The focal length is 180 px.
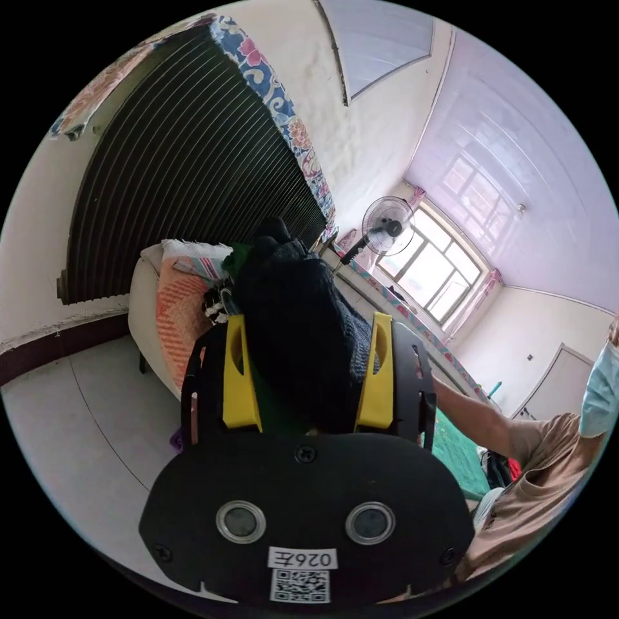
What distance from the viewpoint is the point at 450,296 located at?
11.429 ft

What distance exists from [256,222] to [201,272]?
0.38 meters

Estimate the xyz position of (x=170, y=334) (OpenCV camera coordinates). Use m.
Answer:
(-0.271, 0.035, 0.283)

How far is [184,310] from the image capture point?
1.010 feet

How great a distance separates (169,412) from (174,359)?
23.9cm

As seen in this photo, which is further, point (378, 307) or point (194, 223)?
point (378, 307)

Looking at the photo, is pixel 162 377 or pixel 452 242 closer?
pixel 162 377

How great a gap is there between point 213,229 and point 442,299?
4484mm

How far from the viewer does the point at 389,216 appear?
1267mm

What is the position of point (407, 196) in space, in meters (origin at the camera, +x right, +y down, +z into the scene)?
(2.045, -2.563, 3.083)

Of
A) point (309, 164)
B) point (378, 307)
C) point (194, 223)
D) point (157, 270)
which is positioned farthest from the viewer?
point (378, 307)

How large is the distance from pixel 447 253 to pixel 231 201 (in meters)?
4.48

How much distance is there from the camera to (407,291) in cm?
367.2

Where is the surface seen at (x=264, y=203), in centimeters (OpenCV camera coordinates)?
(-18.0, -42.5, 59.7)

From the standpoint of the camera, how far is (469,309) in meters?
3.15

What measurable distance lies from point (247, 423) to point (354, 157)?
1684 millimetres

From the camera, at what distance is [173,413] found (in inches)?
14.60

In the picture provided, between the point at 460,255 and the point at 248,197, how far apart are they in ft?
15.24

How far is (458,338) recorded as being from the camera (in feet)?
10.74

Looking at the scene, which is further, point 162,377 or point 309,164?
point 309,164

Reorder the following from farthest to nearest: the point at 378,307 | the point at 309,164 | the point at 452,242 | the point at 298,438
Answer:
the point at 452,242, the point at 378,307, the point at 309,164, the point at 298,438

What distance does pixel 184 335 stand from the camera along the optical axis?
0.29 meters

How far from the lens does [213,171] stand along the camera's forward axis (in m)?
0.34
